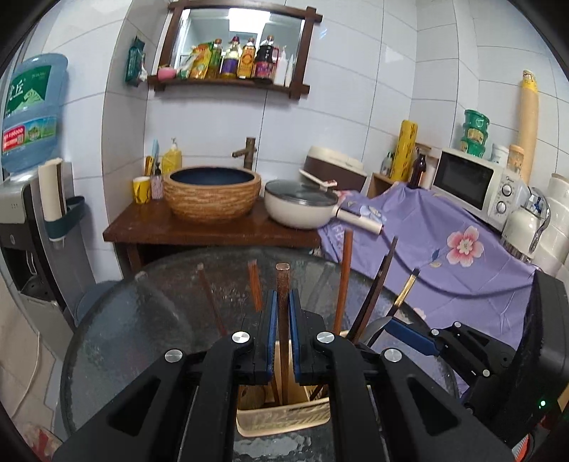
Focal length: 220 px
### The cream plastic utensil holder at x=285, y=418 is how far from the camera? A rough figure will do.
Somewhere near 16 centimetres.

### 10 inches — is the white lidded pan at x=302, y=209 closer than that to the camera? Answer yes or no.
no

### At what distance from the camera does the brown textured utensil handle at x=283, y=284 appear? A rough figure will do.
About 12 centimetres from the camera.

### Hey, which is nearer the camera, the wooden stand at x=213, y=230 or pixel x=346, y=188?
The wooden stand at x=213, y=230 sits closer.

